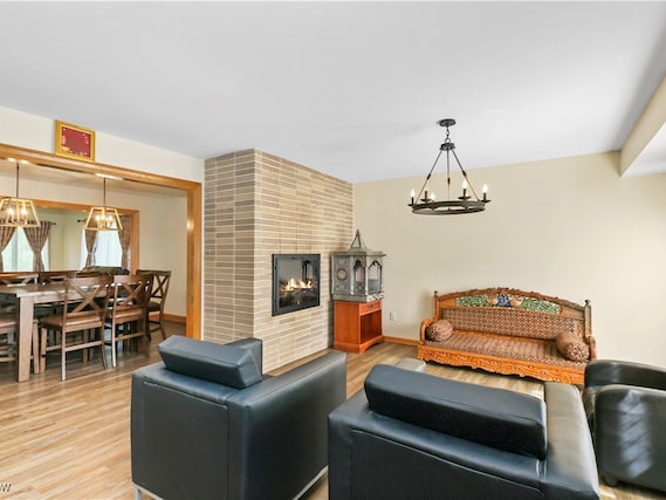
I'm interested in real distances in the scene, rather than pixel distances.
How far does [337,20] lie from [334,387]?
1.93m

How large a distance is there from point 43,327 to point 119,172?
1.88 m

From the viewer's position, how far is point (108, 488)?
187 cm

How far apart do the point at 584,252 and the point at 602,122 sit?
1.62m

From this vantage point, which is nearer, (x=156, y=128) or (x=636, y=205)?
(x=156, y=128)

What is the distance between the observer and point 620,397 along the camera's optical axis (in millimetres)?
1996

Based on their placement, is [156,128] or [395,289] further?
[395,289]

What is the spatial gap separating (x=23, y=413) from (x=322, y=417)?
8.26ft

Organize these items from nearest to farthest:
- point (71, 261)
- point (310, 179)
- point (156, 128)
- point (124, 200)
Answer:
point (156, 128) < point (310, 179) < point (124, 200) < point (71, 261)

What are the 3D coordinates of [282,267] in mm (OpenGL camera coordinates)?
(-599, -206, -4069)

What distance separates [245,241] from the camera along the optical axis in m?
3.72

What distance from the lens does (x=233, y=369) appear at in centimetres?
155

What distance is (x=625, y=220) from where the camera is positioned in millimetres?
3870

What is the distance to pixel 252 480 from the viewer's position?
4.85ft

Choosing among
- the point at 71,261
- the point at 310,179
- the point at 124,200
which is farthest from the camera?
the point at 71,261

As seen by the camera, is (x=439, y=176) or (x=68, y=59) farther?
(x=439, y=176)

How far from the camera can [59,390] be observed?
311 centimetres

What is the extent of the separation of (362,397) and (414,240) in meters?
3.75

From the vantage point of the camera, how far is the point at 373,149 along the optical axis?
12.3 ft

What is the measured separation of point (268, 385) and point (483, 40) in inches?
81.1

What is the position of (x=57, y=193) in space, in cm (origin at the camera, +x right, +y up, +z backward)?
(-462, 94, -564)

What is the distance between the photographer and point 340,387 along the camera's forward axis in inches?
82.3

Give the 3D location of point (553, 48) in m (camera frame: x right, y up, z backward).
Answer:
(1.18, 1.09, -1.92)
